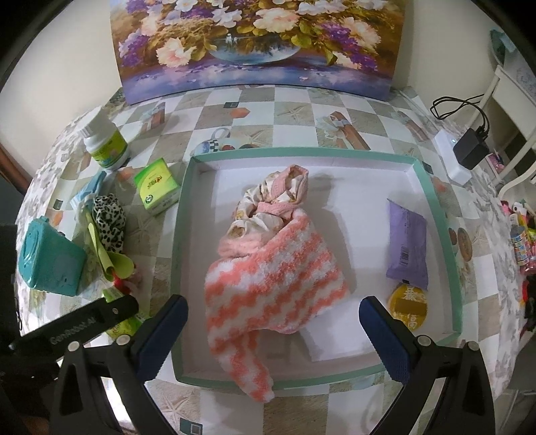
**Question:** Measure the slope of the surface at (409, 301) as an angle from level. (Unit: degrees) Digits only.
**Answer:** 2

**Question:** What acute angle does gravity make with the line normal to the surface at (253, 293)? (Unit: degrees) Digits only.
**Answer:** 17

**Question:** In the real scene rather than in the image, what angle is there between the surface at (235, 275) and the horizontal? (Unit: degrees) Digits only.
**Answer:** 11

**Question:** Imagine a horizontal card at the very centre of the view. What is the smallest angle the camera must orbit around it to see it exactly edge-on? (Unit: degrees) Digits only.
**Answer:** 63

